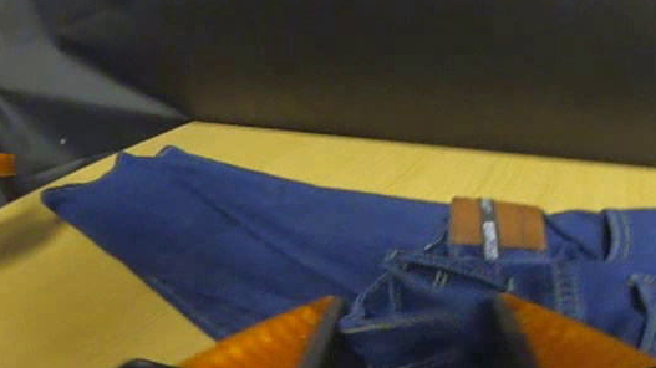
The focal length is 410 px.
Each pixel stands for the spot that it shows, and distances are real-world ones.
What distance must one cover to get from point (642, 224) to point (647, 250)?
0.100 feet

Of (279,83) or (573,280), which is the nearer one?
(573,280)

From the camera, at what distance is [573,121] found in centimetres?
29.4

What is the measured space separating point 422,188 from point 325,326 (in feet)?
0.818

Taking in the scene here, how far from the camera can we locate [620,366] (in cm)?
7.0

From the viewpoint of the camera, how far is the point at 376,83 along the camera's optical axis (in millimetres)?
377

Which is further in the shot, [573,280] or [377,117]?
[377,117]

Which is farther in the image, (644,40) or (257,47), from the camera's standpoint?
(257,47)

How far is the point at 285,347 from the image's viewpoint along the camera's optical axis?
0.361 feet

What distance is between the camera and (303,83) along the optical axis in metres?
0.430

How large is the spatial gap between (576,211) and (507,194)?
69 mm

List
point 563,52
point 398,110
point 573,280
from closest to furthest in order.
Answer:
point 573,280, point 563,52, point 398,110

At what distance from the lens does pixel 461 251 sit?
25.3cm

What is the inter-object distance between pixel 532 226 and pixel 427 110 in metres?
0.173

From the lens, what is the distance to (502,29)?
10.54 inches

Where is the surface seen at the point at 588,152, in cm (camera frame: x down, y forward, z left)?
(-3.1, 31.0, -23.9)

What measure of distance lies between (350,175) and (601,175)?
24.7 centimetres

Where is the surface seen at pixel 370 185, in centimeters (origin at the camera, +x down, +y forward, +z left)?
(0.2, 37.7, -4.0)

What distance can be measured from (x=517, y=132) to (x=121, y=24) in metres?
0.600

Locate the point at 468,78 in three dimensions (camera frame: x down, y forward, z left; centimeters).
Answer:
(-10.5, 32.0, -12.1)

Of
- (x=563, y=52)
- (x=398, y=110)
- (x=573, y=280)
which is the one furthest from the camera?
(x=398, y=110)

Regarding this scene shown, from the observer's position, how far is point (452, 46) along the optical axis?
0.304 m

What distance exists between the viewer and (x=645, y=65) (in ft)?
0.715
